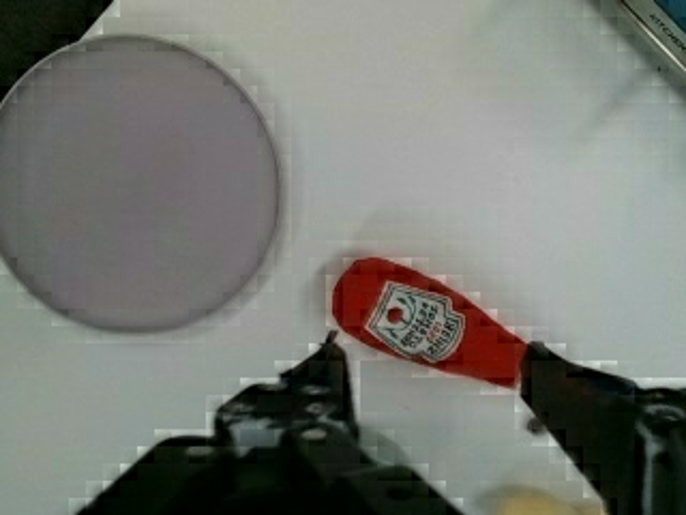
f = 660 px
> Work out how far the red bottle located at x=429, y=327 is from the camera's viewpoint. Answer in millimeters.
Its depth is about 519mm.
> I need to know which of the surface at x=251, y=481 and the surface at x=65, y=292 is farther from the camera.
The surface at x=65, y=292 sits farther back.
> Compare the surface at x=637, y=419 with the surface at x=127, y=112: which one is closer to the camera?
It looks like the surface at x=637, y=419 is nearer.
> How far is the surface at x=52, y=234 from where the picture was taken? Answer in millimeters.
About 503mm from the camera.
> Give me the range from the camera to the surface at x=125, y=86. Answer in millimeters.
Maybe 496mm.
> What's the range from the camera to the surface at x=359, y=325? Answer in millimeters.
It's roughly 522mm from the lens.
